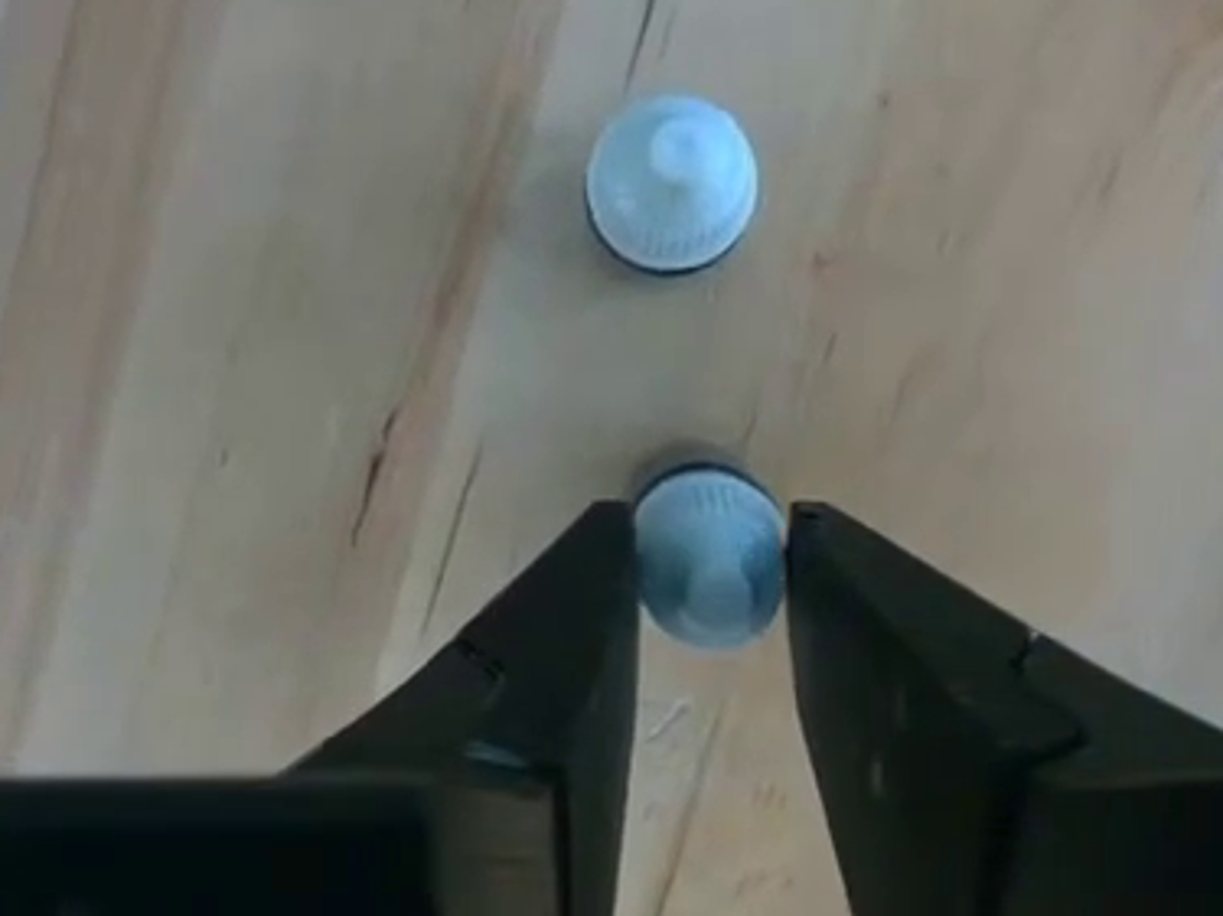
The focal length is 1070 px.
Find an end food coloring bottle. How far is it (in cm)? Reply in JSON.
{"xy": [706, 555], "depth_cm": 10.5}
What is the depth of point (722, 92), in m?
0.139
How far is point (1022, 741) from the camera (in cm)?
6.2
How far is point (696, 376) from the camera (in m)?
0.140
